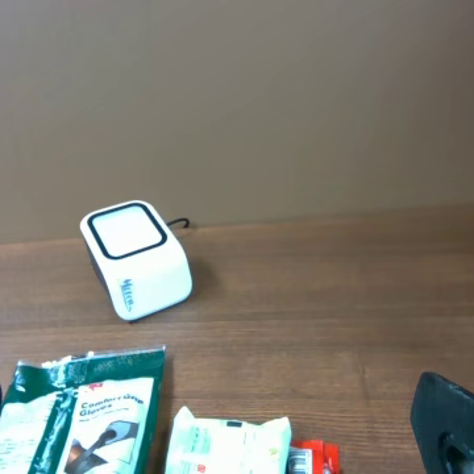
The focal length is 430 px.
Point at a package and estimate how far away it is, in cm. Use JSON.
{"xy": [217, 447], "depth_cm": 26.8}
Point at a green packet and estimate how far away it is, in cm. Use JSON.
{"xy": [80, 403], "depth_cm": 33.0}
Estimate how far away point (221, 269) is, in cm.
52.2
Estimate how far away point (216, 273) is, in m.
0.51
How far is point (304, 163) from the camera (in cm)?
58.8
